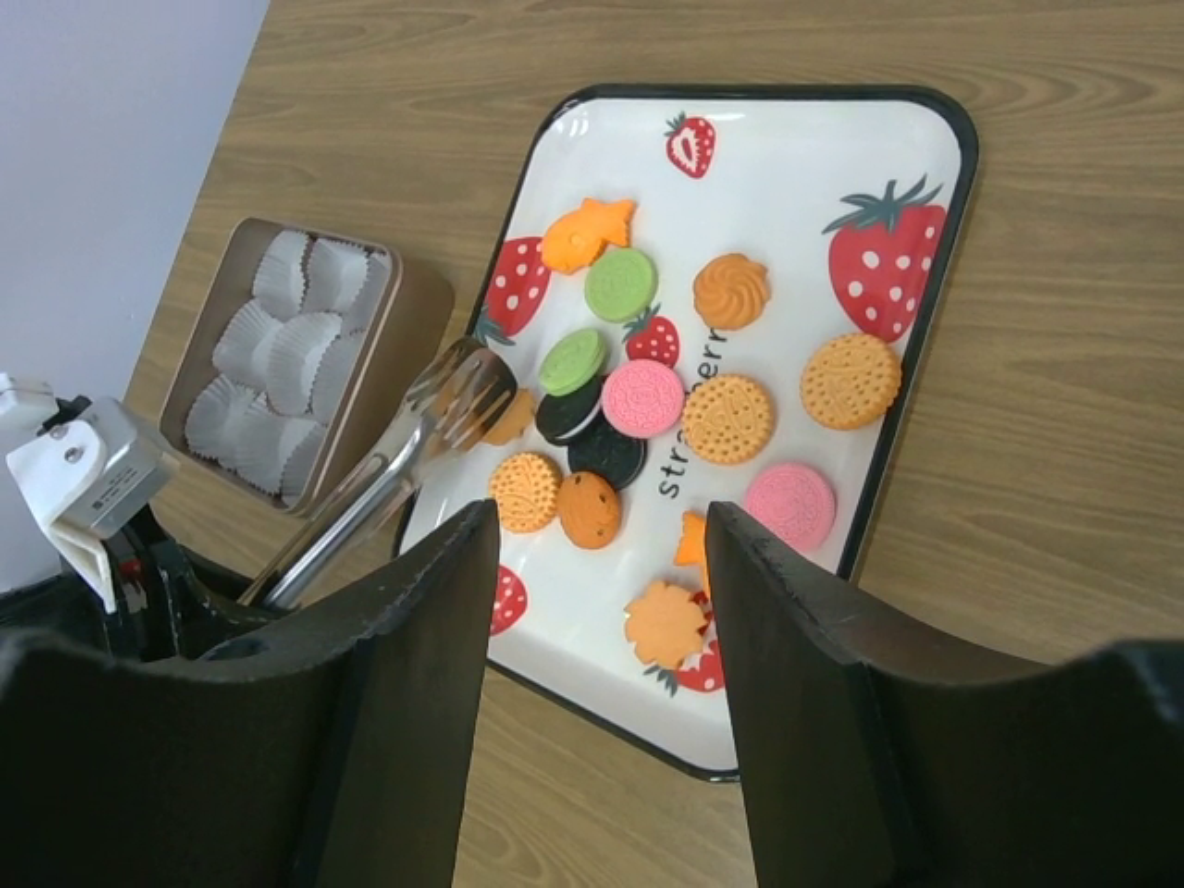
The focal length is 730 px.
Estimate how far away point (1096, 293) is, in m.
0.314
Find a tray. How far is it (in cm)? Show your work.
Pixel: (800, 148)
Opposite edges: (585, 714), (772, 87)
Size in pixels = sqrt((772 - 585)^2 + (714 - 87)^2) = 654 px
True size: about 35.5 cm
Depth = focal length * true size / size in pixels = 730 * 35.5 / 654 = 39.6 cm
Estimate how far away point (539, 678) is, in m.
0.392
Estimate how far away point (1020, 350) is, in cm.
32.4
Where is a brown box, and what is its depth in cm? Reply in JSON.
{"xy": [404, 333], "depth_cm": 46.4}
